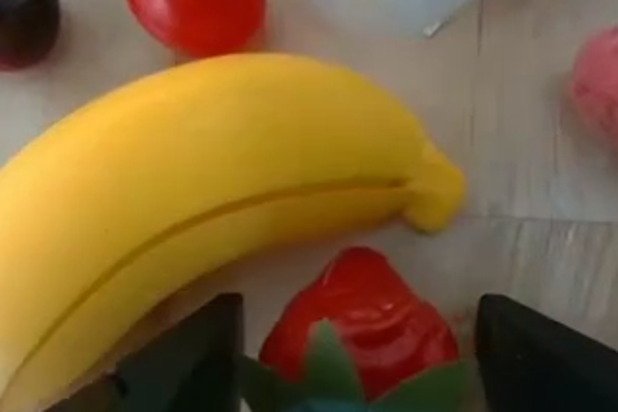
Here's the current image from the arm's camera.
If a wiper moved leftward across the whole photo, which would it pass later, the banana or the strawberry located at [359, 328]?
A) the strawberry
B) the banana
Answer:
B)
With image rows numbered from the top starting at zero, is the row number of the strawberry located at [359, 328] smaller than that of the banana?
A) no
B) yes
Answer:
A)
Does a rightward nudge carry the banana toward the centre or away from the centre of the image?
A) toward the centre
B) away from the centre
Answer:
A)
